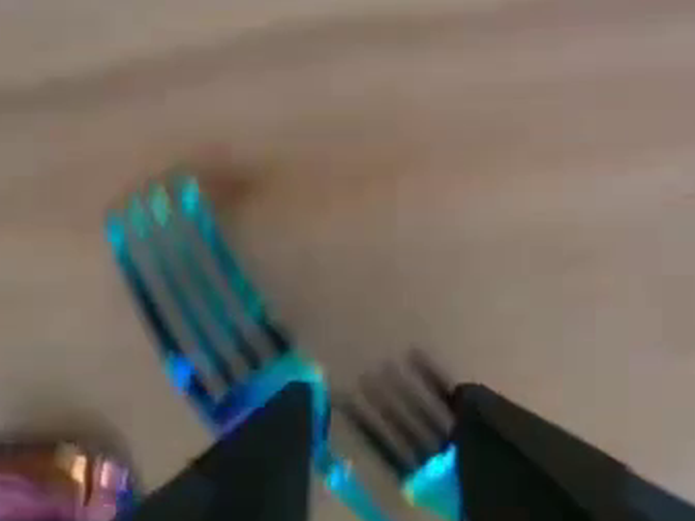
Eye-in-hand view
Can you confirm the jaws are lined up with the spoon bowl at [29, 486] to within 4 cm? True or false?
false

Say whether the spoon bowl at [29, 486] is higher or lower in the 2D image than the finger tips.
lower

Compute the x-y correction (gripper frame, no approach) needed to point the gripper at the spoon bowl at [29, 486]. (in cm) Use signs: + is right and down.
[-7.5, 4.2]

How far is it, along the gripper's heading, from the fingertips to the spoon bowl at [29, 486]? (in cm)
3.5

